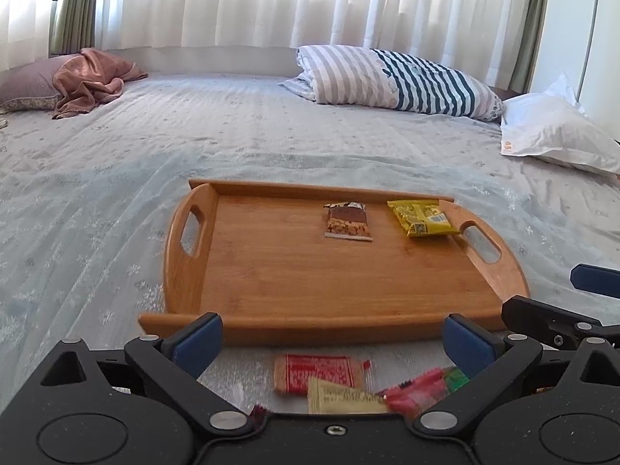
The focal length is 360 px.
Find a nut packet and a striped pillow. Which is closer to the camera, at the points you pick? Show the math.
Nut packet: pixel (347, 218), depth ≈ 43.0 cm
Striped pillow: pixel (339, 75), depth ≈ 118.6 cm
Depths: 43.0 < 118.6
Answer: nut packet
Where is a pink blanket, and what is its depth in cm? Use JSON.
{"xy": [91, 79], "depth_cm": 91.5}
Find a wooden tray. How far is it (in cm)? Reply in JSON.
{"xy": [264, 266], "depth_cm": 34.7}
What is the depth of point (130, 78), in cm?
124.4
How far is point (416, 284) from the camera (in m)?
0.363
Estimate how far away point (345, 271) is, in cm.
36.2
